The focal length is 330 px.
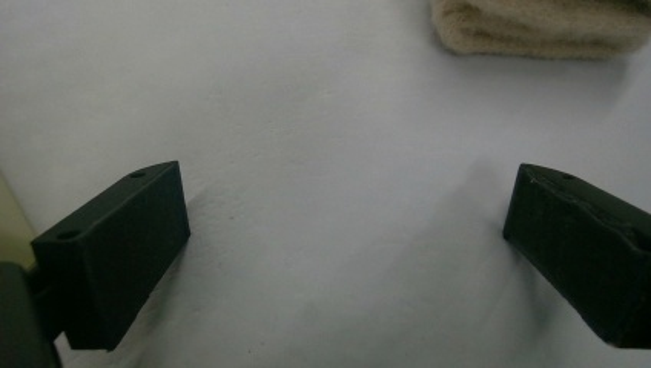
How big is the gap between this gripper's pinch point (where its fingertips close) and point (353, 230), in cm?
2.1

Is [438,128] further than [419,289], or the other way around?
[438,128]

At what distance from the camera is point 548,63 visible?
0.13 metres

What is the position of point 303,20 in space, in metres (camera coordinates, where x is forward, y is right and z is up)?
(0.131, -0.009, 0.065)

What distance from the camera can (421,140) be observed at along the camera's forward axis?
111mm

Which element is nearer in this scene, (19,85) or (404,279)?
(404,279)

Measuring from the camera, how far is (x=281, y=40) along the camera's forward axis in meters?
0.13

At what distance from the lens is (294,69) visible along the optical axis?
0.12 m

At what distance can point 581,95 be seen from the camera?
120 millimetres

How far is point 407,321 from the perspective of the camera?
88mm

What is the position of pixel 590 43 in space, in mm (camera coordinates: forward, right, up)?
(117, 94, 50)

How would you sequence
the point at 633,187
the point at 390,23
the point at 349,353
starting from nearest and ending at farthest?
the point at 349,353, the point at 633,187, the point at 390,23

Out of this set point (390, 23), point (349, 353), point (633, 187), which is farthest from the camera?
point (390, 23)

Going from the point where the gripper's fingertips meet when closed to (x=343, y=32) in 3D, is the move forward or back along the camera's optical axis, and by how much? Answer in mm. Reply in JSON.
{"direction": "forward", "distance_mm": 22}

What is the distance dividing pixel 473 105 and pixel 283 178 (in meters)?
0.07

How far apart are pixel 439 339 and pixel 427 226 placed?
3.1 centimetres

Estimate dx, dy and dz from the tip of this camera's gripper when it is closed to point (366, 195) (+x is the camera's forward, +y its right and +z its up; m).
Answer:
(-0.006, 0.008, -0.008)

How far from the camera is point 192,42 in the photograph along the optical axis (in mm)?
125

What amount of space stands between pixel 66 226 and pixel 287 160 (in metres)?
0.06

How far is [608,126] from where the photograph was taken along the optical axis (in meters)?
0.12

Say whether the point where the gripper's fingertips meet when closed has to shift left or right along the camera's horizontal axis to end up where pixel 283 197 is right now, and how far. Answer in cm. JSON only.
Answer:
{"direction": "left", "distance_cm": 1.8}

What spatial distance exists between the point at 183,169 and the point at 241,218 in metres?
0.03

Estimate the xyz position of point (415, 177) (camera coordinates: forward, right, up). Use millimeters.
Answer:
(105, 28, 2)

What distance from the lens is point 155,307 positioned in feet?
0.29

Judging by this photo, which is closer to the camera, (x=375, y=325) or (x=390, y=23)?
(x=375, y=325)

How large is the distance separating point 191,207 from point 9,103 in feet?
0.25

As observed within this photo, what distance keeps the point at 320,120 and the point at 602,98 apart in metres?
0.10
